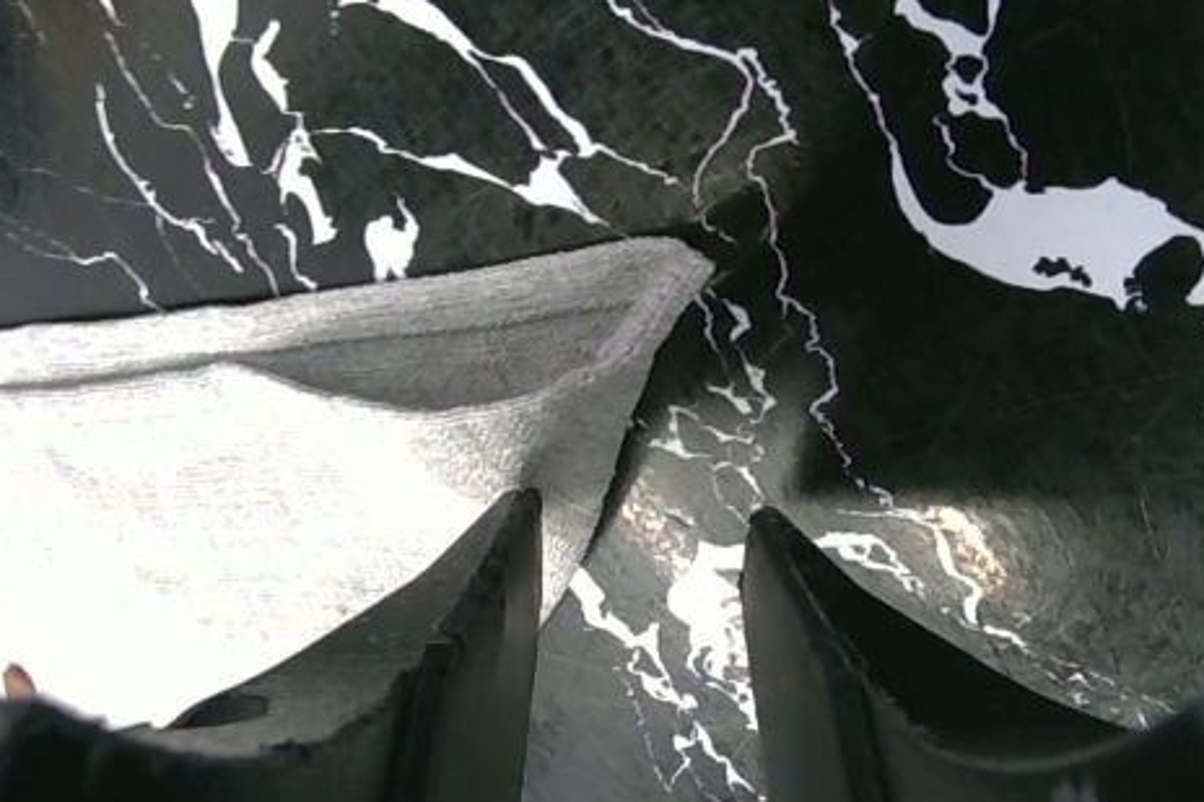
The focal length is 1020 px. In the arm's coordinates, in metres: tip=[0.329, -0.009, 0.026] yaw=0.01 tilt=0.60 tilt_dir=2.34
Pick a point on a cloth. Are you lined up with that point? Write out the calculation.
Cloth: pixel (133, 510)
Going straight down, the gripper lands at: (677, 471)
Error right in the image ≈ -0.133 m
Error up in the image ≈ -0.041 m
Image right, in the arm's axes = (cos(yaw), sin(yaw)) = (cos(0.01), sin(0.01)) = (1.000, 0.010)
Image up, in the arm's axes = (-sin(yaw), cos(yaw)) = (-0.010, 1.000)
Move = error right · image right + error up · image up = -0.133 · (1.000, 0.010) + (-0.041) · (-0.010, 1.000) = (-0.133, -0.042) m
Goal = tip + move = (0.329, -0.009) + (-0.133, -0.042) = (0.196, -0.051) m
Length of the move = √((-0.133)² + (-0.042)²) = 0.139 m
Lined up (within 0.02 m)? 0.139 ≥ 0.02, so no
